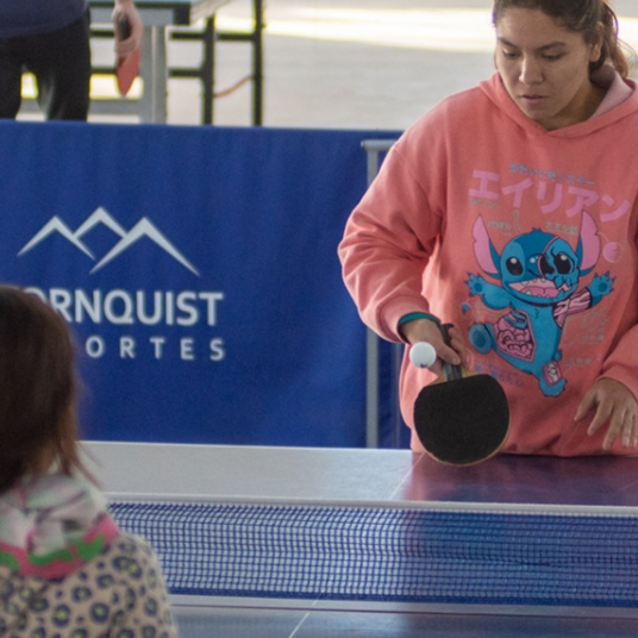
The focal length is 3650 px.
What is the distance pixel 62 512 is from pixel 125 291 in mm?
6123

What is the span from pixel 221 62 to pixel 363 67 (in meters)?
1.24

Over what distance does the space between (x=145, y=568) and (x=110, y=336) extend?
6150 mm

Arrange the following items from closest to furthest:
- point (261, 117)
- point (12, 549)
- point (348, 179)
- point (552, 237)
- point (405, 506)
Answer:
point (12, 549) < point (405, 506) < point (552, 237) < point (348, 179) < point (261, 117)

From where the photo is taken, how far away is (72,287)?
9451mm

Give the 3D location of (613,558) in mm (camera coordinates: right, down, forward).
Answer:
(393, 320, 4872)

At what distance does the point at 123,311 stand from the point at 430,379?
371 cm

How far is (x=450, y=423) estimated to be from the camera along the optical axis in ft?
18.0

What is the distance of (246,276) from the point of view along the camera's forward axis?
30.7ft

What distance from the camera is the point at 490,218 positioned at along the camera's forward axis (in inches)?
230

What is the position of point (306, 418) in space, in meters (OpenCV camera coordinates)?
(-0.03, 0.26, 9.52)

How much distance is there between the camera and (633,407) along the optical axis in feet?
18.0

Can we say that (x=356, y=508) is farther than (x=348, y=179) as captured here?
No

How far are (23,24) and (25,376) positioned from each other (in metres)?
7.91

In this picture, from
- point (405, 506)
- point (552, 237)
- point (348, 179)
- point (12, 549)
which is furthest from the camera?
point (348, 179)

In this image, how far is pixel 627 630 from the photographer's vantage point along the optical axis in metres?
4.72

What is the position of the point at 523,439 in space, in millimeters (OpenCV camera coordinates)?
(326, 193, 5831)

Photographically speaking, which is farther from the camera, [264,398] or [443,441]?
[264,398]

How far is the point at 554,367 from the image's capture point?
577 centimetres

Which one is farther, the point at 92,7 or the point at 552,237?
the point at 92,7

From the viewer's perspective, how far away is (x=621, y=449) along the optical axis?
19.1 ft

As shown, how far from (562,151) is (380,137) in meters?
3.20

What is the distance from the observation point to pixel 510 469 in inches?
222
